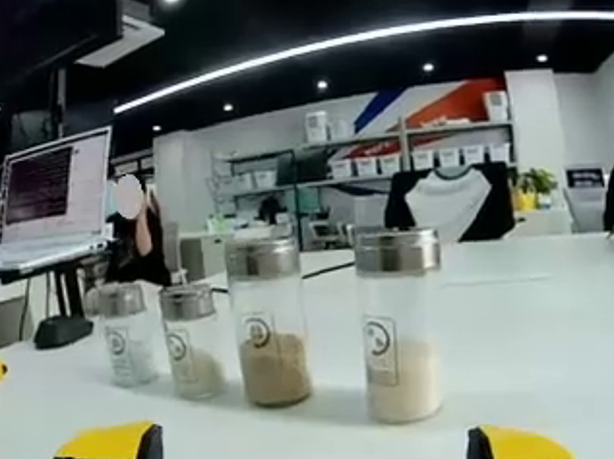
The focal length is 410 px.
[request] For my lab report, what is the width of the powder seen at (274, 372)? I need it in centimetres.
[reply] About 4.7 cm
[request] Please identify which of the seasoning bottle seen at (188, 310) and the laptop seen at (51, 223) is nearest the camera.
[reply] The seasoning bottle
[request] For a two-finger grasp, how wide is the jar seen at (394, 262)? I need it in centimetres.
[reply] About 4.4 cm
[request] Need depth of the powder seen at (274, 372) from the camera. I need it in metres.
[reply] About 0.284 m
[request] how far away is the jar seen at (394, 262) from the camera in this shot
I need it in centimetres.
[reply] About 24.0 cm
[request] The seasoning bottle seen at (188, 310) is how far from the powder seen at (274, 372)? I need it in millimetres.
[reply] About 83 mm
